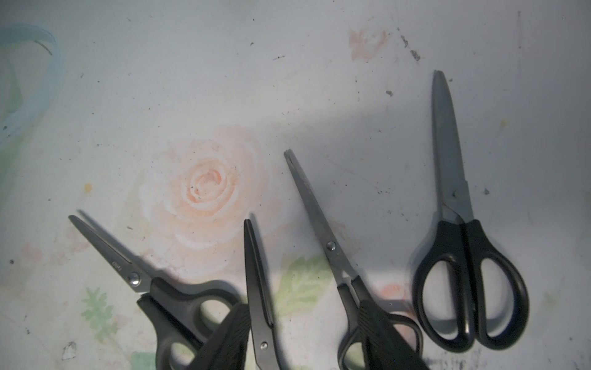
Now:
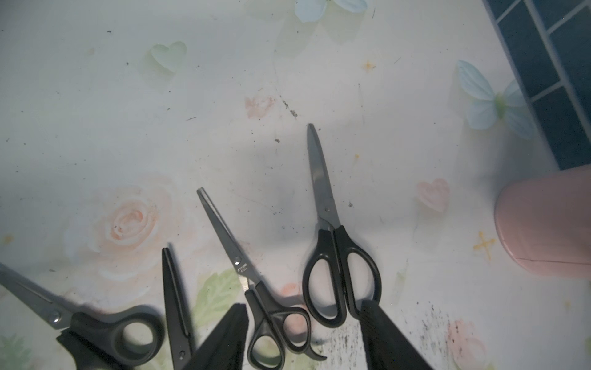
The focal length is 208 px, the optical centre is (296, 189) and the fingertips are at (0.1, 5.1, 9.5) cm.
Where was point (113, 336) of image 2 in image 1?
[191, 310]
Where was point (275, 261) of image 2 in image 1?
[375, 252]
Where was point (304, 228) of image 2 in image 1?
[418, 216]
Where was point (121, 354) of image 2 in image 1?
[199, 331]
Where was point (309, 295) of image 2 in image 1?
[423, 305]
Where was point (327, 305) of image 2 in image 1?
[440, 319]
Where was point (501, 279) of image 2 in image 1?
out of view
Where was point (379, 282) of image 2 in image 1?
[524, 306]
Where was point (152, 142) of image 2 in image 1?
[232, 87]
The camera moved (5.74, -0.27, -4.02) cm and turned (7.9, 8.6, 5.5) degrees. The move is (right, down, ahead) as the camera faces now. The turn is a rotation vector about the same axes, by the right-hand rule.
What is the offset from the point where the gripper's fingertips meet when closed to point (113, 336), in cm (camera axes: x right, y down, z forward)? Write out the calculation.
Same point in image 1: (191, 310)
Lens distortion: small
Without the rotation = (191, 310) rotated by (-7.9, -8.6, -5.5) degrees = (150, 381)
Shift in y = 381 − 336 = 45 px
Pixels from centre = 381 − 189 = 192 px
Depth = (focal length × move down − pixels from centre × move ahead) / shift = (208 × (-0.27) − 192 × (-4.02)) / 45 = (-56.16 − (-771.84)) / 45 = 715.68 / 45 = 15.9 cm
Right of the camera ≈ -14.1 cm
Down from the camera ≈ 10.5 cm
Offset = (right, down, depth) − fingertips = (-14.1, 10.5, 15.9) − (0.1, 5.1, 9.5) = (-14.2, 5.4, 6.4) cm
Between the fingers? no
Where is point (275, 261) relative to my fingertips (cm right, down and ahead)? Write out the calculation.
Same point in image 1: (375, 252)
Lens distortion: small
Without the rotation = (375, 252) rotated by (-7.9, -8.6, -5.5) degrees = (351, 274)
Shift in x = 351 − 275 = 76 px
Pixels from centre = 351 − 296 = 55 px
Depth = (focal length × move right − pixels from centre × move ahead) / shift = (208 × 5.74 − 55 × (-4.02)) / 76 = (1193.92 − (-221.1)) / 76 = 1415.02 / 76 = 18.6 cm
Right of the camera ≈ -2.0 cm
Down from the camera ≈ 5.9 cm
Offset = (right, down, depth) − fingertips = (-2.0, 5.9, 18.6) − (0.1, 5.1, 9.5) = (-2.1, 0.8, 9.1) cm
Between the fingers? no
